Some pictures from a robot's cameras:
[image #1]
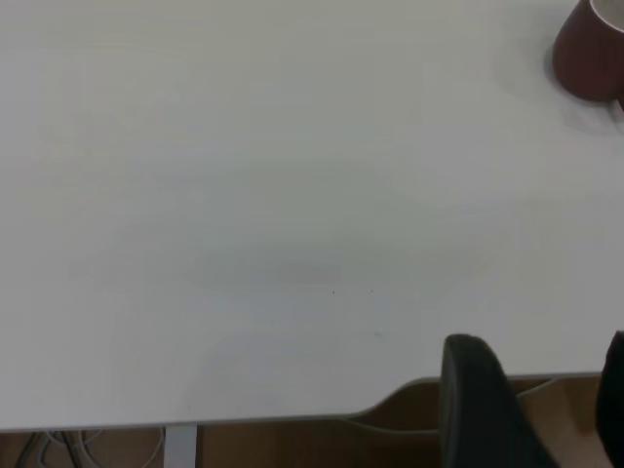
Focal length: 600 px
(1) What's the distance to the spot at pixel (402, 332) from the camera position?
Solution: 0.486 m
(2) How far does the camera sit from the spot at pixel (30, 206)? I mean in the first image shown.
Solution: 0.521 m
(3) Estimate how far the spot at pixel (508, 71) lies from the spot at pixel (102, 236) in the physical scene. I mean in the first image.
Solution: 0.417 m
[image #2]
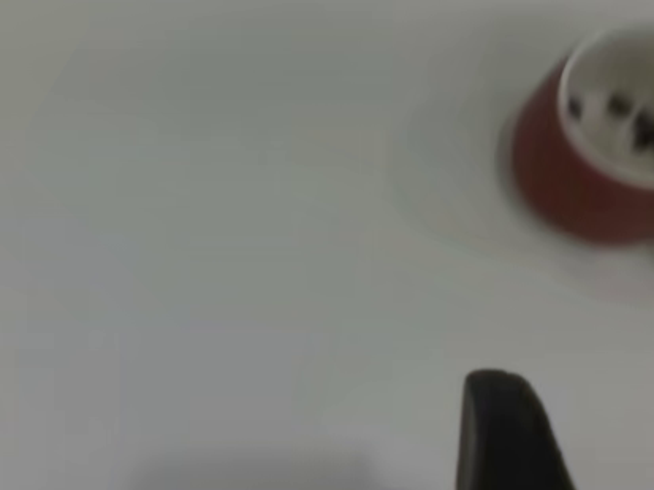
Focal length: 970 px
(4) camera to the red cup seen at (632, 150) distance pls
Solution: 0.467 m
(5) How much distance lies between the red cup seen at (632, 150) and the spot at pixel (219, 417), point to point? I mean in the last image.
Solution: 0.235 m
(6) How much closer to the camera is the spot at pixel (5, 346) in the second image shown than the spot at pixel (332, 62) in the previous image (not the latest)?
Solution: 0.126 m
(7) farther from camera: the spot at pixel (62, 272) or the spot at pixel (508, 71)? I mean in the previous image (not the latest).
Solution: The spot at pixel (508, 71)
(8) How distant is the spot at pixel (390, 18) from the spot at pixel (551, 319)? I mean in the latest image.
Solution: 0.183 m
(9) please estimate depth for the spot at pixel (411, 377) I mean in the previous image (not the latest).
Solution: 0.472 m
